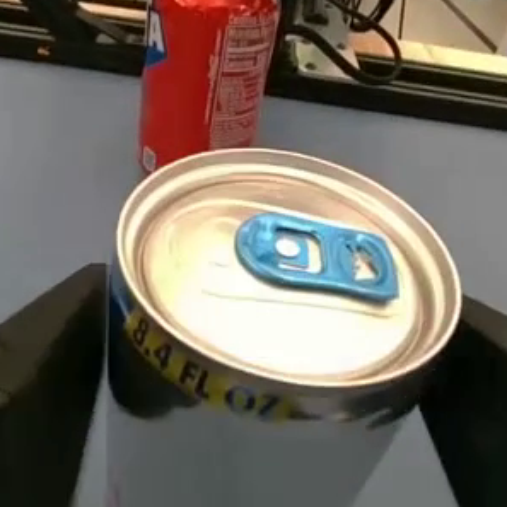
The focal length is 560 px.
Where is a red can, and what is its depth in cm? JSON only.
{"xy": [214, 4], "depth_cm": 24.7}
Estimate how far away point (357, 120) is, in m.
0.406
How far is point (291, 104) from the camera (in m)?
0.415
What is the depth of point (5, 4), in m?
0.454
